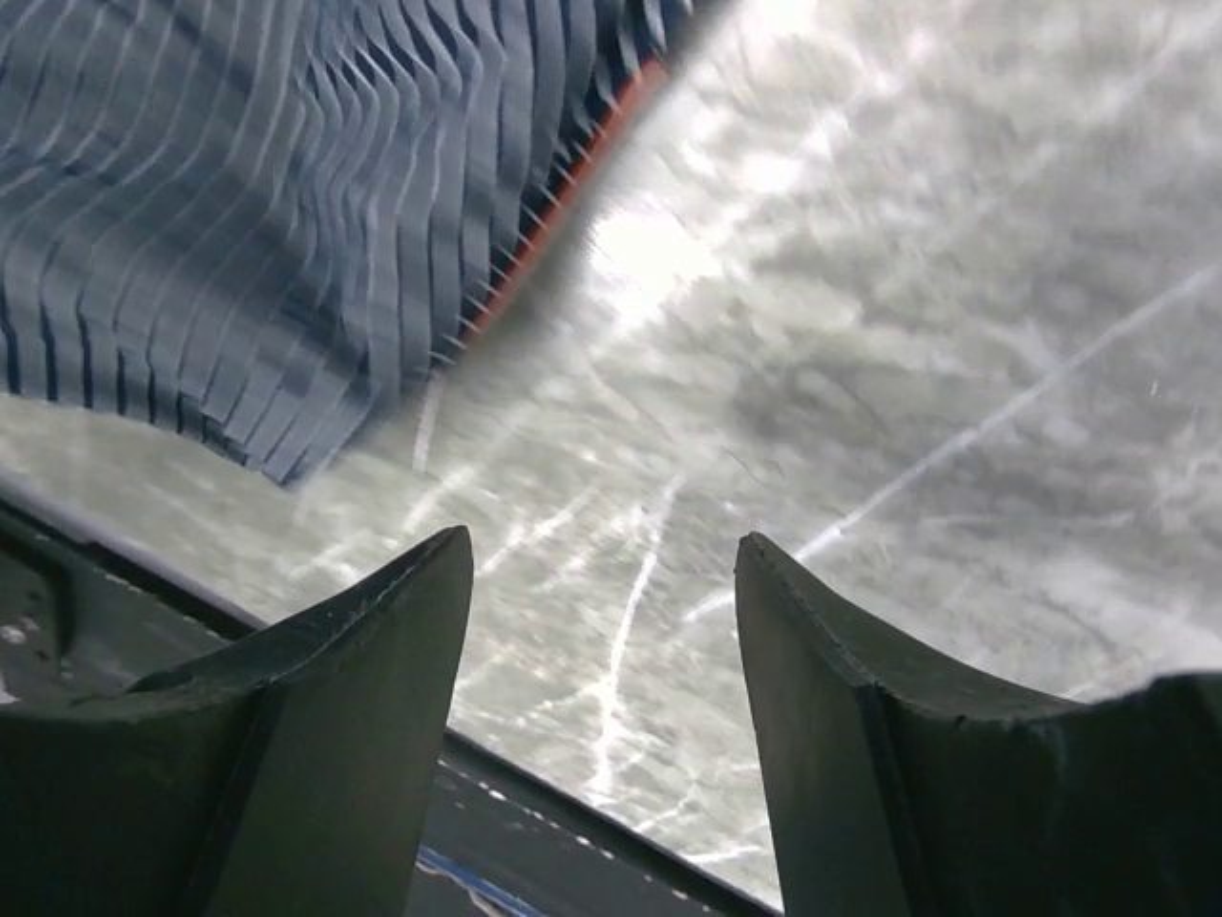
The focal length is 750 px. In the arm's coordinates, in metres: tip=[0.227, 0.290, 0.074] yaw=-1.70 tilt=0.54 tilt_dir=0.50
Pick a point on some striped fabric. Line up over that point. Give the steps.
Striped fabric: pixel (270, 201)
Where the gripper would land: (686, 429)
Offset right in the image ≈ -0.111 m
Offset up in the image ≈ 0.057 m
Image right, in the arm's axes = (cos(yaw), sin(yaw)) = (cos(-1.70), sin(-1.70)) = (-0.129, -0.992)
Image up, in the arm's axes = (-sin(yaw), cos(yaw)) = (0.992, -0.129)
Move = offset right * image right + offset up * image up = -0.111 * (-0.129, -0.992) + 0.057 * (0.992, -0.129) = (0.071, 0.103) m
Goal = tip + move = (0.227, 0.290) + (0.071, 0.103) = (0.298, 0.393) m
Distance to move = sqrt(0.071^2 + 0.103^2) = 0.125 m
Already lined up (within 0.02 m)? 0.125 >= 0.02, so no
